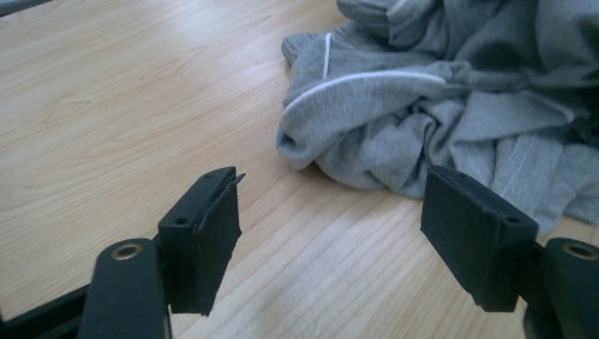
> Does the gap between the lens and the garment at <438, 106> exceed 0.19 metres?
no
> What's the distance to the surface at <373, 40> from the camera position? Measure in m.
0.205
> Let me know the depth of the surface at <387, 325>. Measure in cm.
13.3
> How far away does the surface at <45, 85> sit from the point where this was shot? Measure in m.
0.236
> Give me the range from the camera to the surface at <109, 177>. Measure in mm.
183
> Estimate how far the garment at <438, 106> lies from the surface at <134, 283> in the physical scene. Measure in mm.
147
